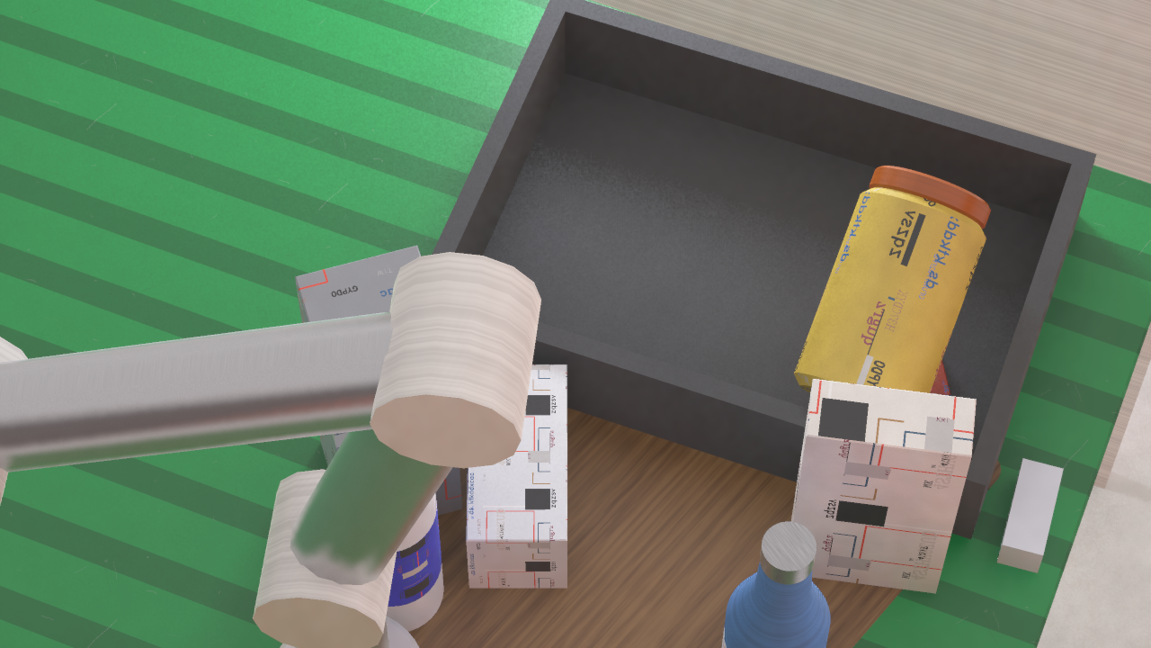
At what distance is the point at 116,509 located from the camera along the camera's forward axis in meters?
1.837

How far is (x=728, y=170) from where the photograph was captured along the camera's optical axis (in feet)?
6.447

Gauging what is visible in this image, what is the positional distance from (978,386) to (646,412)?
22.2 centimetres

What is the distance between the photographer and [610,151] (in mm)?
1973

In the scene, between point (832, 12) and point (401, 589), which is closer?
point (401, 589)

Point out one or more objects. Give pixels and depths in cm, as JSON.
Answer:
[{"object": "box", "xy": [882, 481], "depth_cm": 169.0}]

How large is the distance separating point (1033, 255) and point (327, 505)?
2.052ft

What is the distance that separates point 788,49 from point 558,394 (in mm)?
576

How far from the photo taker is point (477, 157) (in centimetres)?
188.4

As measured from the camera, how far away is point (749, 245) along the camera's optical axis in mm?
1935

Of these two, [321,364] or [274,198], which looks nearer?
[321,364]

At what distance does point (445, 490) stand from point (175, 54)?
0.411 m

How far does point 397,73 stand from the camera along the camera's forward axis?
2.009 meters

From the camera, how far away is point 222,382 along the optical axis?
139.6 cm

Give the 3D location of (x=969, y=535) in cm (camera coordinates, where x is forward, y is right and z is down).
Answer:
(182.4, 25.0, 13.4)

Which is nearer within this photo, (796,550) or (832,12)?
(796,550)

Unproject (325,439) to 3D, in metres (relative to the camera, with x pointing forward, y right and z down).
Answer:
(1.807, -0.157, 0.073)

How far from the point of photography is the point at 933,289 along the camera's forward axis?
1773 millimetres
